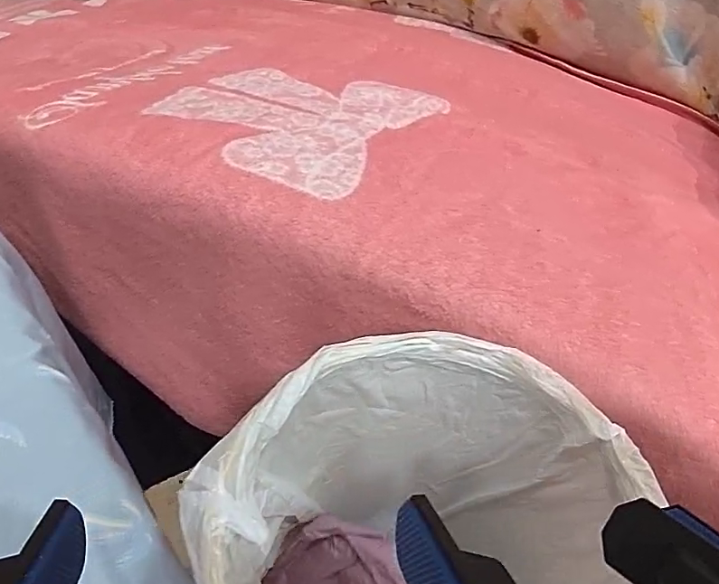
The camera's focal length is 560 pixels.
Query: I need to know: is the spot at pixel (573, 73) nearer the camera than the spot at pixel (364, 369) is?
A: Yes
B: No
Result: B: No
Query: Please report the distance between the lens and the spot at pixel (517, 415).
A: 89.7 cm
B: 146.6 cm
C: 33.6 cm
D: 54.9 cm
Result: C: 33.6 cm
Query: Distance of the spot at pixel (632, 382) from the lens?
A: 30.8 cm
B: 48.7 cm
Result: A: 30.8 cm
